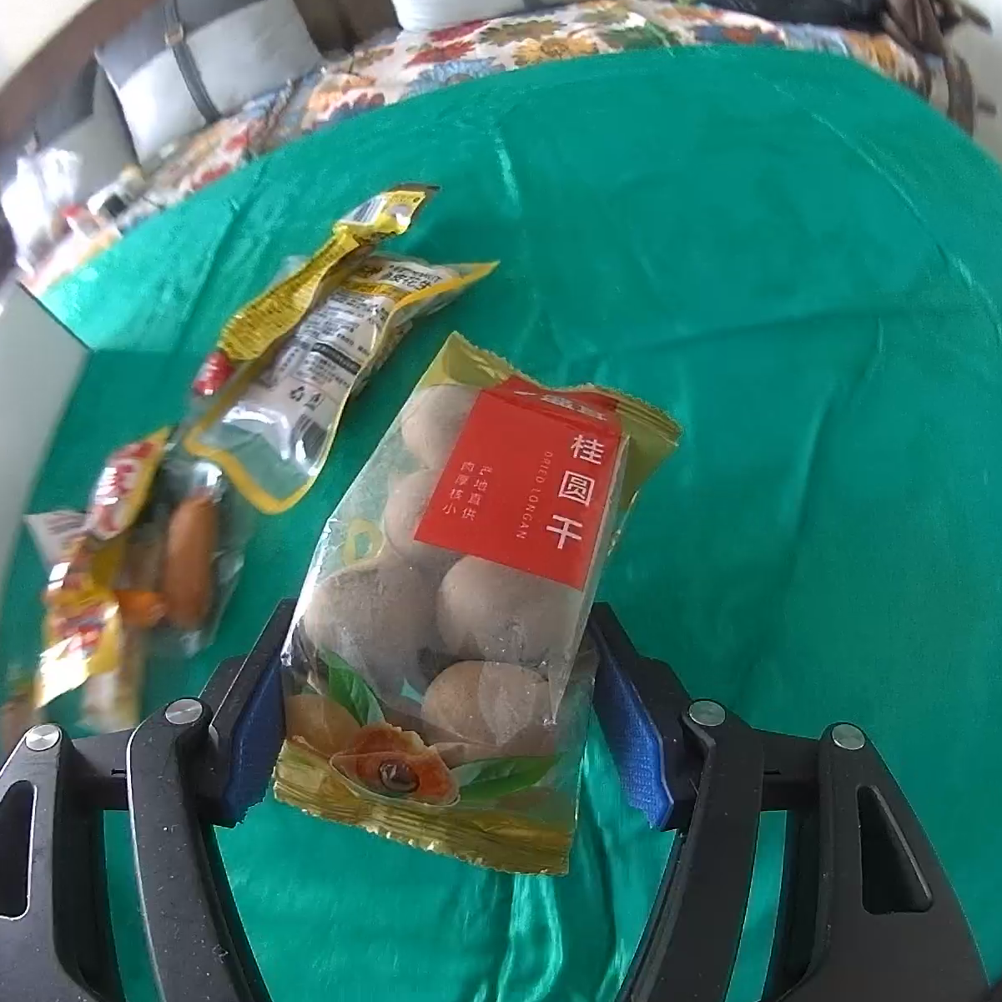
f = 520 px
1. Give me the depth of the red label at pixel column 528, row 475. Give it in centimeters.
10.2 cm.
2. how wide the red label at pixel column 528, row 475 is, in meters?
About 0.033 m across.
